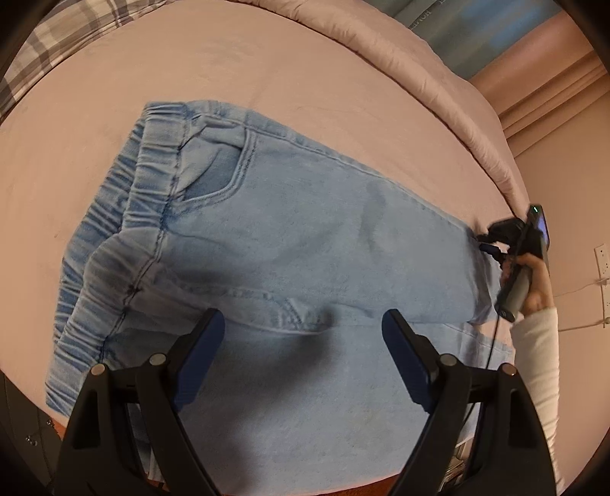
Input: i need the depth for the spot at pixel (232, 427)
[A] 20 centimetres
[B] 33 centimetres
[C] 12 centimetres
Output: [C]
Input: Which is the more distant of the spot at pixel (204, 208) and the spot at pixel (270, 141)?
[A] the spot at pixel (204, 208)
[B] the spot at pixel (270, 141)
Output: [B]
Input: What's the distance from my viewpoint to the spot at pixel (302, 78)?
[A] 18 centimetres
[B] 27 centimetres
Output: [B]
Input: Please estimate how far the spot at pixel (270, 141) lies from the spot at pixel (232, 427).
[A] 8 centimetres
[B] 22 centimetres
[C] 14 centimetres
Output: [B]
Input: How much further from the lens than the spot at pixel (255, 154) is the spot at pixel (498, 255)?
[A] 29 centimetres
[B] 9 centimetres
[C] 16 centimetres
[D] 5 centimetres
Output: [B]
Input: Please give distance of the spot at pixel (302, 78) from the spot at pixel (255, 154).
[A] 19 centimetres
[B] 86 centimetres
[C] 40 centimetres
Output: [A]
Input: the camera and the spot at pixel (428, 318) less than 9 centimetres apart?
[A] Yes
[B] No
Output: [B]
